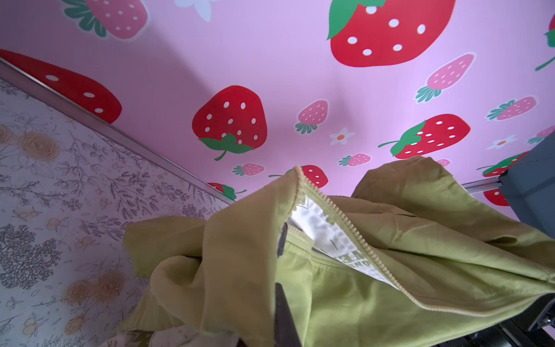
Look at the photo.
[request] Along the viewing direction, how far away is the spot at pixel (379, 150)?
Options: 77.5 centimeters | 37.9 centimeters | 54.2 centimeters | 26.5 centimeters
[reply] 54.2 centimeters
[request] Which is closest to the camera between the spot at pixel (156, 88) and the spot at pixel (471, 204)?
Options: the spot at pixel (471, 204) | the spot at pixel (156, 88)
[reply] the spot at pixel (471, 204)
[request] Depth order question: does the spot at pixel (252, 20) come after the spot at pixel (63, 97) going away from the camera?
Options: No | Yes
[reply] No
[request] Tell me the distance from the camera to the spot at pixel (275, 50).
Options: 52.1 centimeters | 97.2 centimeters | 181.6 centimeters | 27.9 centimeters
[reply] 27.9 centimeters
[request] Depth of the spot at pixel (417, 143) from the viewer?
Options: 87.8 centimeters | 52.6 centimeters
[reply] 52.6 centimeters
